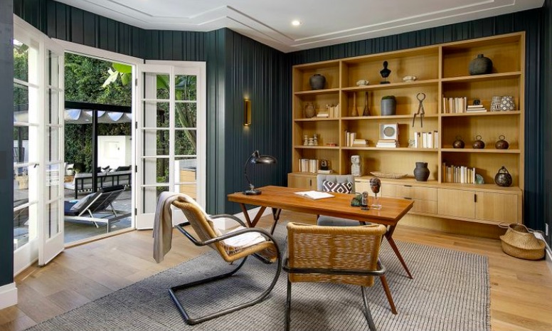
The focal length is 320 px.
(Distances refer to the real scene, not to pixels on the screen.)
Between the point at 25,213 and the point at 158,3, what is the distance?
104 inches

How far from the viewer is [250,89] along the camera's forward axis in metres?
5.02

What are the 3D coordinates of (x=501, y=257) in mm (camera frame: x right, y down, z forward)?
(2433, 989, 3459)

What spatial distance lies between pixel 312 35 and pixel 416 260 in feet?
11.5

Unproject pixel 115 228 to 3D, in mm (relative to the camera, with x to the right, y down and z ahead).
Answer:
(-2393, 934, 4789)

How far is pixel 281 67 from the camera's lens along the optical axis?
577cm

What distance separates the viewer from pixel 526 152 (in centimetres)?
396

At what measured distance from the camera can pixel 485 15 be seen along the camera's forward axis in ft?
13.4

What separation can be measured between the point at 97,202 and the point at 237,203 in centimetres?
213

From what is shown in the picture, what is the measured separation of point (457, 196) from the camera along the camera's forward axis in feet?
13.5

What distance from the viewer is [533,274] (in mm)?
3008

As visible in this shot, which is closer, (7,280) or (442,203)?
(7,280)

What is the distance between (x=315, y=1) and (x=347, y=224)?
8.51 ft

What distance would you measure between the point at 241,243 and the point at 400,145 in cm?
350

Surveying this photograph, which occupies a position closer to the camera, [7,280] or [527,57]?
[7,280]

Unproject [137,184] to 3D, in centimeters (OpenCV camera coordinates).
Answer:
(-190, 26, 441)

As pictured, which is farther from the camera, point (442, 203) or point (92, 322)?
point (442, 203)

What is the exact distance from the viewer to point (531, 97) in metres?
3.91

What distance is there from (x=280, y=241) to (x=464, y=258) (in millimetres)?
2003

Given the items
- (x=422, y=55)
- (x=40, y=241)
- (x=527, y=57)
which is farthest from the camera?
(x=422, y=55)

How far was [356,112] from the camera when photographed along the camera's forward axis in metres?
5.24

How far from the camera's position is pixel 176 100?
457cm

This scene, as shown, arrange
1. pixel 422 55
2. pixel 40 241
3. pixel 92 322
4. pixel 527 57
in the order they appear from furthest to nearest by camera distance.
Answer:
pixel 422 55 > pixel 527 57 > pixel 40 241 > pixel 92 322
